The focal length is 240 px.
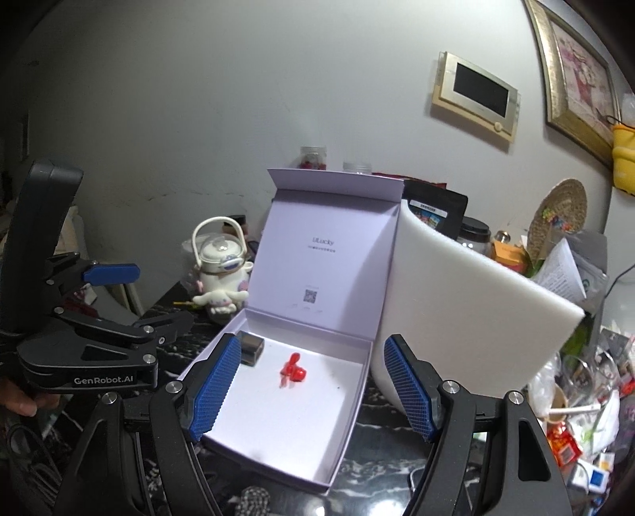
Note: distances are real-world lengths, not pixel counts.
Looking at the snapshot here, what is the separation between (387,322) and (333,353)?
0.107 m

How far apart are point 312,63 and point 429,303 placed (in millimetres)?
559

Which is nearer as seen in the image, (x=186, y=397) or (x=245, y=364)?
(x=186, y=397)

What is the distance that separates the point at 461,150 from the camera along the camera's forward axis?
44.8 centimetres

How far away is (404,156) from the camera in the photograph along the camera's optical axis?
48.7 centimetres

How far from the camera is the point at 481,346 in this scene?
19.5 cm

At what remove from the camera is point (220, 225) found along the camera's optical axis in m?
0.637

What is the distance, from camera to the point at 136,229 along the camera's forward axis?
71.0 cm

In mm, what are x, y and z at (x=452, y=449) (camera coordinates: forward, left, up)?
(46, -38, -49)

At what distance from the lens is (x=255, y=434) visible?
0.259 metres

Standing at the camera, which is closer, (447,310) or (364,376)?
(447,310)

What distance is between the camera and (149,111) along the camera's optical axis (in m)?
0.509

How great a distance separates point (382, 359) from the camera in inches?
13.00

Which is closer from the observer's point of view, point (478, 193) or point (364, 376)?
point (364, 376)

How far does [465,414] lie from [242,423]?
0.990 feet

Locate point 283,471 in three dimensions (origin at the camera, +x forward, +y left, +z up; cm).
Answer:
(17.7, 2.8, -19.4)

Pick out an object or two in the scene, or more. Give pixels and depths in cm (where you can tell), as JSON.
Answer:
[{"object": "dark clear cube", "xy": [250, 346]}, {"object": "large white foam slab", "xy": [468, 318], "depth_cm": 20.2}, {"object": "small red propeller", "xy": [293, 368], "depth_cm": 33.4}, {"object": "white character kettle", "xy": [222, 274], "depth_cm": 38.3}, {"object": "open lilac gift box", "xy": [349, 401], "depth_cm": 31.1}]

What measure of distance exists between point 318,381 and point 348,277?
16.6 centimetres
